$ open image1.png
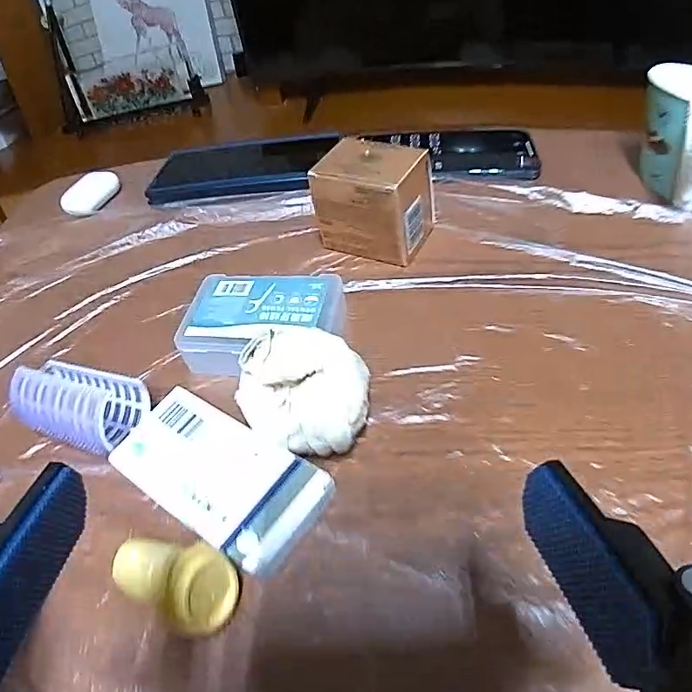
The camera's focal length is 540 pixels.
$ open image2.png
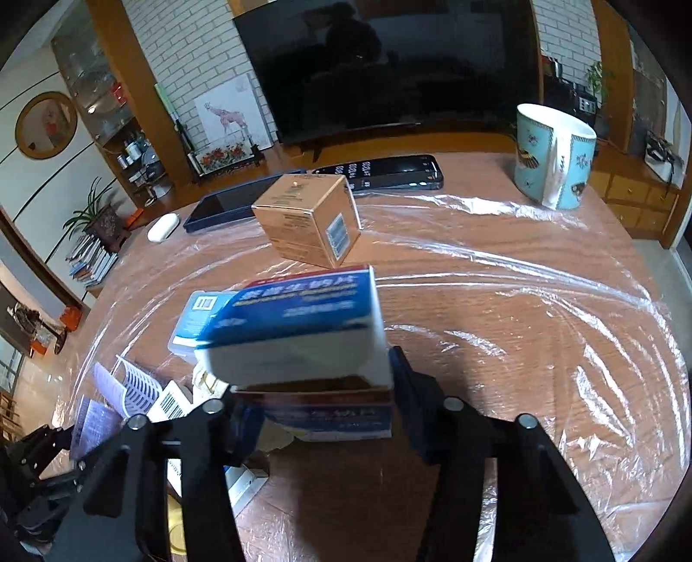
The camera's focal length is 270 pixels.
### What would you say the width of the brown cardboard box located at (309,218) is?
7.8 cm

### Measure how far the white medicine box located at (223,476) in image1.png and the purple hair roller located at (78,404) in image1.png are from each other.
7.7 cm

